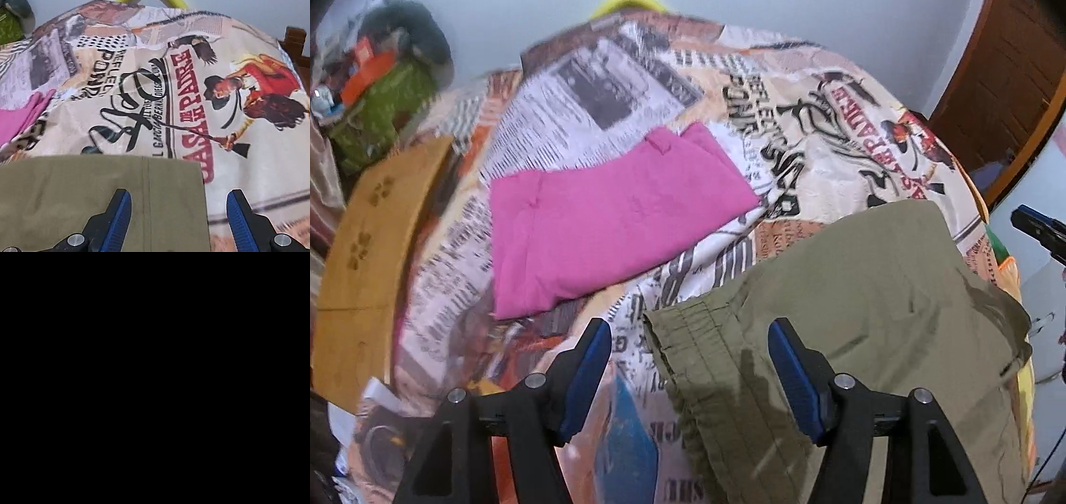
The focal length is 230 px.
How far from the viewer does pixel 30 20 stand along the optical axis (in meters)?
1.427

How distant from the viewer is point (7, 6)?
1225mm

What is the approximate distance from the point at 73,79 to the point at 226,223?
0.408 m

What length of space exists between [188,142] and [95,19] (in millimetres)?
444

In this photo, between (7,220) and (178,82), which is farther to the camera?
(178,82)

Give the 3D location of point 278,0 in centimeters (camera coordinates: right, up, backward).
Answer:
(67.8, 73.3, -105.1)

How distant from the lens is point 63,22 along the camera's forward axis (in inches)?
22.81

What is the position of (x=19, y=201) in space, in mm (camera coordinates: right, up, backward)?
(-164, -85, -232)

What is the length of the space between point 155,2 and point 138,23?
2.763 feet

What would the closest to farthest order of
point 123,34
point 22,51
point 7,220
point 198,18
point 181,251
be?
point 181,251, point 7,220, point 198,18, point 123,34, point 22,51

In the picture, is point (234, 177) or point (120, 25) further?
point (120, 25)

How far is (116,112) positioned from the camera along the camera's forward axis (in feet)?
1.076

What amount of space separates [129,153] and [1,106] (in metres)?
0.411

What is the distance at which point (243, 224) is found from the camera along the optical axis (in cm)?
8.4

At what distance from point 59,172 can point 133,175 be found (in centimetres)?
9.0

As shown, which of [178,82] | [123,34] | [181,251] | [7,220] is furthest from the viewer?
[123,34]

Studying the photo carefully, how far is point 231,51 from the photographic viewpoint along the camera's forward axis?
0.362m

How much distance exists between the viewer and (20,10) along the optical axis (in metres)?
1.298

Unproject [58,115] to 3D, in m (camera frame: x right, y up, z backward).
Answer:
(-0.139, 0.017, -0.316)

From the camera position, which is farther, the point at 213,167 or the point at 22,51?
the point at 22,51

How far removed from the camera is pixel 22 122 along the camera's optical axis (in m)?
0.352

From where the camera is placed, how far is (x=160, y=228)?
20.8cm

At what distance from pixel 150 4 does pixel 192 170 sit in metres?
1.253
